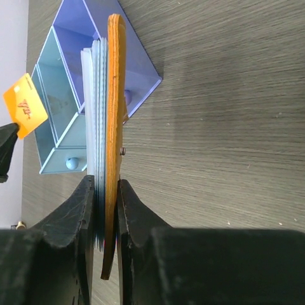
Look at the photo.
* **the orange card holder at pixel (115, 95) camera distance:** 10.2 cm
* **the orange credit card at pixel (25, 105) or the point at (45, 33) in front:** The orange credit card at pixel (25, 105)
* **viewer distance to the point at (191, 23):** 29.7 cm
